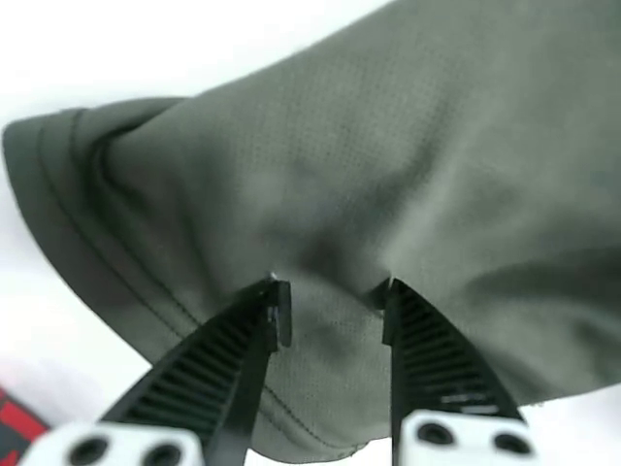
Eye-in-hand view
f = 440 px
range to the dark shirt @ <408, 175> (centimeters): 10.6
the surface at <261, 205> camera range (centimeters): 10.5
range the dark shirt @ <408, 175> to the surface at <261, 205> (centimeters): 3.6
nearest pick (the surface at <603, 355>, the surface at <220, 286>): surface at <220, 286>
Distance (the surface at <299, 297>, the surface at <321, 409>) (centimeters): 5.0
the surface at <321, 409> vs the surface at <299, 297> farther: surface at <321, 409>
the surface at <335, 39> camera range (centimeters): 8.8
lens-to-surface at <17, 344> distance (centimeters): 14.1
